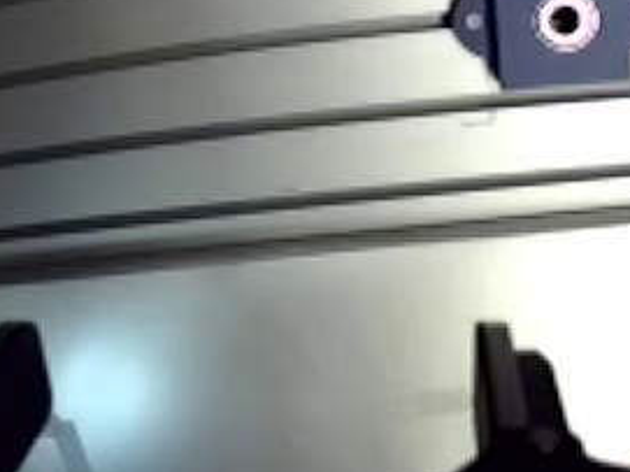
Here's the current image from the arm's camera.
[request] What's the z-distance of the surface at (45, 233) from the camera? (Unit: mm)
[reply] 565mm
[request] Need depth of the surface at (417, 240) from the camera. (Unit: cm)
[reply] 53.4cm
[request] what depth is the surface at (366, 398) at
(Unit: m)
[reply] 0.584m
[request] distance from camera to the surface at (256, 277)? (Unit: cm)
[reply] 54.8cm
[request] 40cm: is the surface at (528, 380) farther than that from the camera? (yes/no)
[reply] no
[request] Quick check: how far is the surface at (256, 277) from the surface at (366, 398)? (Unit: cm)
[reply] 11.3cm
